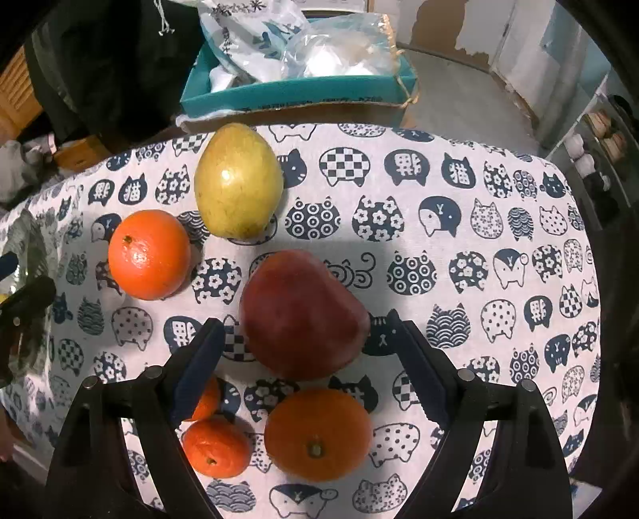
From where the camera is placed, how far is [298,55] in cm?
28.2

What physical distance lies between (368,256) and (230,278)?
0.104 metres

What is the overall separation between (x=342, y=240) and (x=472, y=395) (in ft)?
0.463

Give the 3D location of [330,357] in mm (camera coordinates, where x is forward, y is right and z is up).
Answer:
(110, 10, -47)

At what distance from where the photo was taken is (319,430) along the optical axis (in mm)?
103

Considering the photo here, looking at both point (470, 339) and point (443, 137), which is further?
point (443, 137)

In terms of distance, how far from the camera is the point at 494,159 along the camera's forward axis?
0.591 ft

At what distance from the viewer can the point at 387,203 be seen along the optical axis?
185 millimetres

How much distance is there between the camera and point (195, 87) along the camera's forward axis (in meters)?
0.299

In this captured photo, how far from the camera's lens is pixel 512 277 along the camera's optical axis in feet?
0.540

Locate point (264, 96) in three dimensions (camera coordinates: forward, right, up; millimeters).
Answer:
(283, -61, 224)

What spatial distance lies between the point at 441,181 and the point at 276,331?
0.576 feet

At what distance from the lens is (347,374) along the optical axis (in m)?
0.156

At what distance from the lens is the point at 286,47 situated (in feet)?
0.909

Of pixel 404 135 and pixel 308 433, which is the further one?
pixel 404 135

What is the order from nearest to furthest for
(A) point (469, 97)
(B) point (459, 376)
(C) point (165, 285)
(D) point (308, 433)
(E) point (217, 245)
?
(B) point (459, 376) → (D) point (308, 433) → (C) point (165, 285) → (E) point (217, 245) → (A) point (469, 97)

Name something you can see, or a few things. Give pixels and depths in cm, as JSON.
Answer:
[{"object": "pear", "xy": [239, 181], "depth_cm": 13.7}, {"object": "table", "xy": [458, 280], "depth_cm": 17.1}, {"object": "large orange", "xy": [317, 432], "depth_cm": 10.2}, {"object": "apple", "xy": [304, 315], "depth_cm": 10.5}]

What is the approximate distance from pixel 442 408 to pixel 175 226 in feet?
0.580
